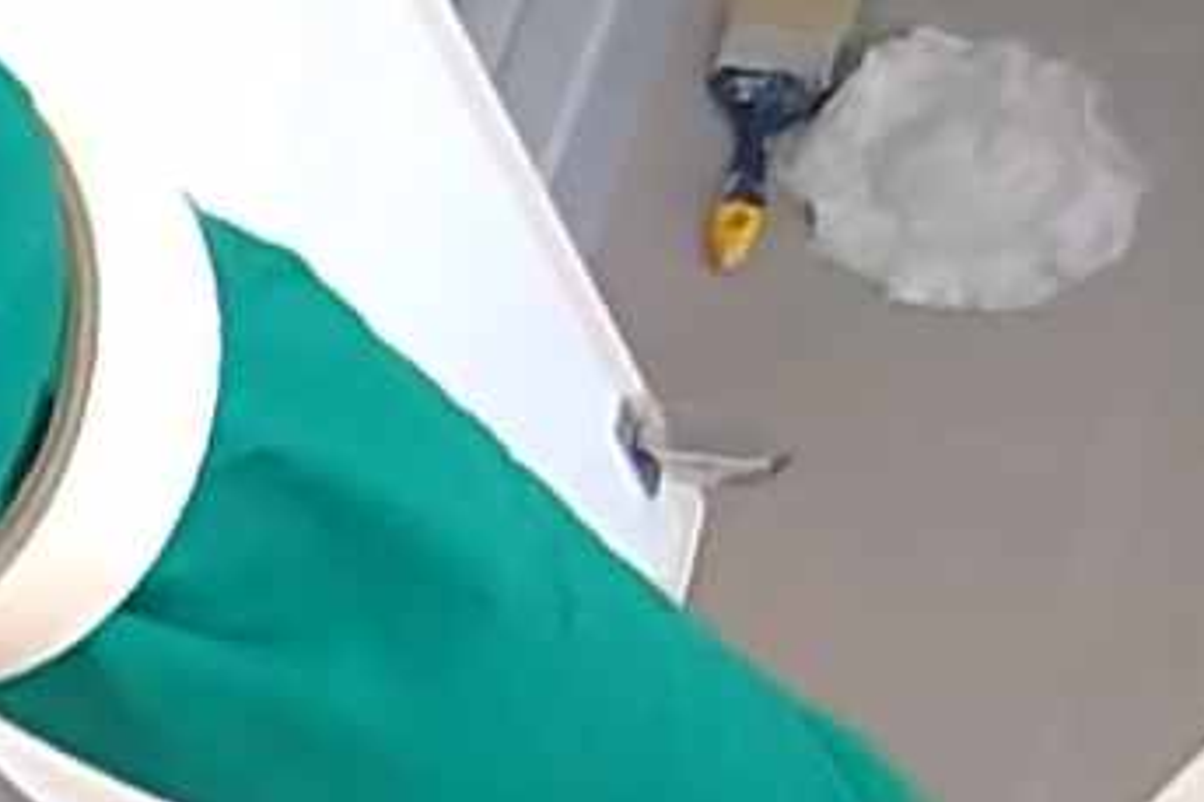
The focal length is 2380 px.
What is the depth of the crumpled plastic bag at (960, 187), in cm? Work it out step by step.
Endpoints: (774, 177), (1145, 180)
Actual size ≈ 20.9 cm
Size in pixels = sqrt((1145 - 774)^2 + (180 - 177)^2) = 371 px
Depth = focal length * actual size / size in pixels = 2380 * 20.9 / 371 = 134.1 cm
